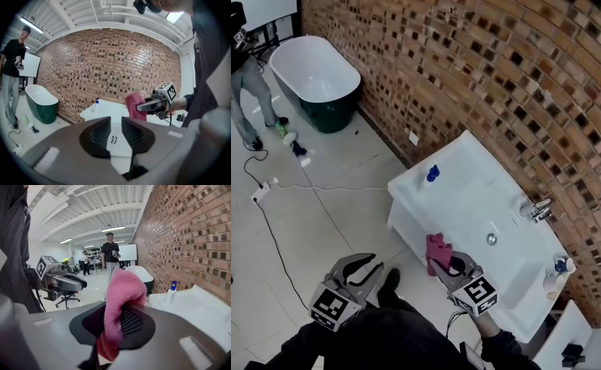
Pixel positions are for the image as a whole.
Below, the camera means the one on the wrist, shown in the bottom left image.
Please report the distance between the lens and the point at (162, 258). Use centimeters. 103.7 cm
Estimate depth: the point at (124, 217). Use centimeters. 236.0 cm
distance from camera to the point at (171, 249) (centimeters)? 73.0 cm
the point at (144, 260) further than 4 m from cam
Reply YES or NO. NO
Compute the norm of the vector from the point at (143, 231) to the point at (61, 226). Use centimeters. 361.1 cm
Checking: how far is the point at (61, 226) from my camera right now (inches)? 76.9 in
